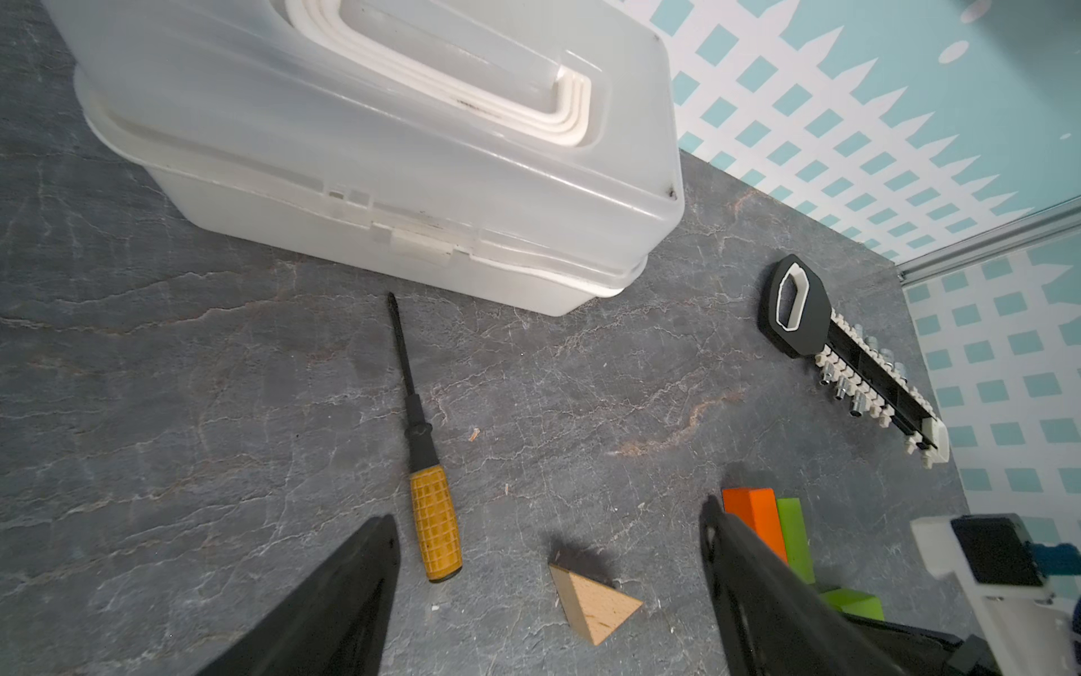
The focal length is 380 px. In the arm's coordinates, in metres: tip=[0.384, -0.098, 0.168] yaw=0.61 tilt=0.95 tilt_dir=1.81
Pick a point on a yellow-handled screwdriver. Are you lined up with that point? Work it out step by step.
Yellow-handled screwdriver: at (437, 526)
Where the gripper would land if lowered straight down: (434, 518)
Error right in the picture ≈ 0.001 m
Error up in the picture ≈ -0.003 m
Picture right, in the arm's axes = (cos(yaw), sin(yaw)) = (cos(0.61), sin(0.61)) = (0.820, 0.573)
Picture up, in the arm's axes = (-sin(yaw), cos(yaw)) = (-0.573, 0.820)
Move = error right × picture right + error up × picture up = 0.001 × (0.820, 0.573) + (-0.003) × (-0.573, 0.820) = (0.003, -0.002) m
Target = tip + move = (0.384, -0.098) + (0.003, -0.002) = (0.387, -0.100) m
Length of the move = √(0.003² + (-0.002)²) = 0.004 m
Lined up (within 0.02 m)? 0.004 < 0.02, so yes
